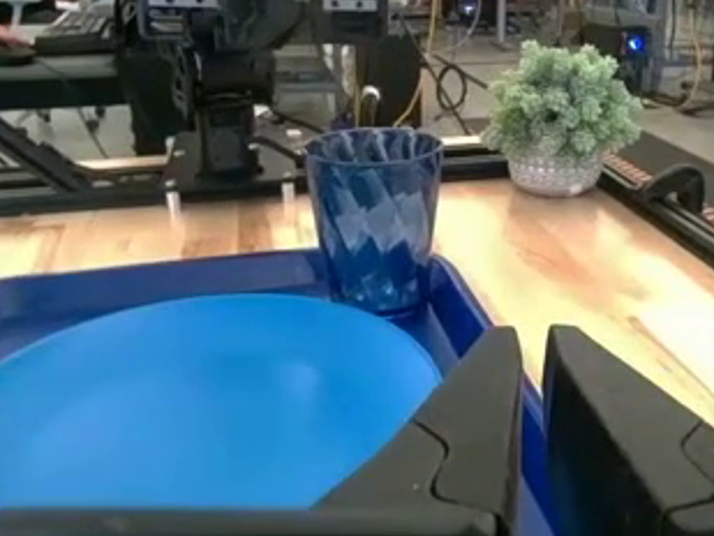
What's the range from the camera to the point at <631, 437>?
~7.0cm

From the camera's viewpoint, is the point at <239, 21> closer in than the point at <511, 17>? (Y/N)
Y

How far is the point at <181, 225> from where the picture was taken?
~68.2cm

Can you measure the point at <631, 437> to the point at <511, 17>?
~491.6cm

